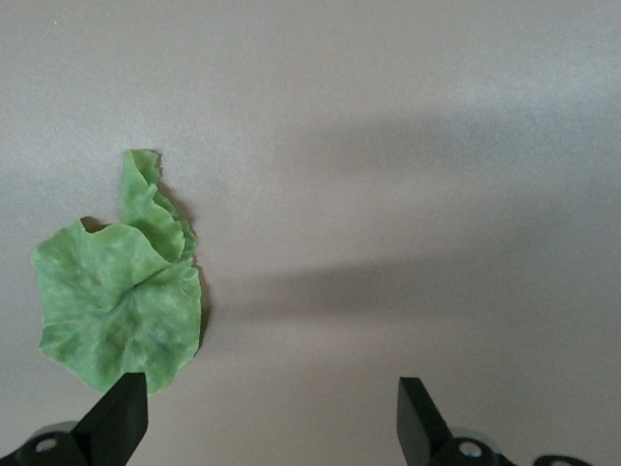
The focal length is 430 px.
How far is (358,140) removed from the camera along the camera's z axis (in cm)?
24.1

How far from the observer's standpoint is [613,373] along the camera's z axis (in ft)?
0.892

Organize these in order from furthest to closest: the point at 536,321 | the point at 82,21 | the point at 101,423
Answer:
the point at 536,321
the point at 82,21
the point at 101,423

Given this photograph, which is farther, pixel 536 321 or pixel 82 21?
pixel 536 321

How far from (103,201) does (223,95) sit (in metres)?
0.094

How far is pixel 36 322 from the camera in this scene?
25.9 cm

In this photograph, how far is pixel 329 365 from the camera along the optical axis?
0.267 m

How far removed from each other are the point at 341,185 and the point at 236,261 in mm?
76

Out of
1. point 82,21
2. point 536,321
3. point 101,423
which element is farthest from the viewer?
point 536,321

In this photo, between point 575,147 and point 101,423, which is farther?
point 575,147

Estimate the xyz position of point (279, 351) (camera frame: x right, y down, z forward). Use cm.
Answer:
(-1.9, 7.4, 26.5)

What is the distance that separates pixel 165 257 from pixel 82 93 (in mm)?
102

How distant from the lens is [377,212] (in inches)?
9.83

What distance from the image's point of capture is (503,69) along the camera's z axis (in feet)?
0.774

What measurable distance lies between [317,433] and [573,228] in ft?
0.666

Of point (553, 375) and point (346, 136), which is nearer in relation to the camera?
point (346, 136)

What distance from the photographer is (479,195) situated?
249 mm

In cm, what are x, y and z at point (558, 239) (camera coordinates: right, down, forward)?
(14.7, 0.4, 25.5)

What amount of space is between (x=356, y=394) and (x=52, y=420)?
0.656 ft

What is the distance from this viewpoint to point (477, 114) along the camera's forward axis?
0.788ft

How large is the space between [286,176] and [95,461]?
0.553 ft

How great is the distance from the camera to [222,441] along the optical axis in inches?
10.88

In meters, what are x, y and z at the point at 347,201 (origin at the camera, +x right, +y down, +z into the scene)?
(0.022, -0.018, 0.248)
